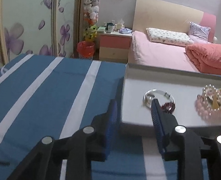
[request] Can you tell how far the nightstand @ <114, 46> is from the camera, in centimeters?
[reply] 191.4 centimeters
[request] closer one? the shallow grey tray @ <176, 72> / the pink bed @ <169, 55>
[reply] the shallow grey tray
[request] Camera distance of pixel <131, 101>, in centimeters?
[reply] 29.2 centimeters
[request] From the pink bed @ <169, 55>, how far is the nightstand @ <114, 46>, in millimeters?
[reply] 839 millimeters
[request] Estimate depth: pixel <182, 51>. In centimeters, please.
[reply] 151.4 centimeters
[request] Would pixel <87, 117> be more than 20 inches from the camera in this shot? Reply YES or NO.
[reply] NO
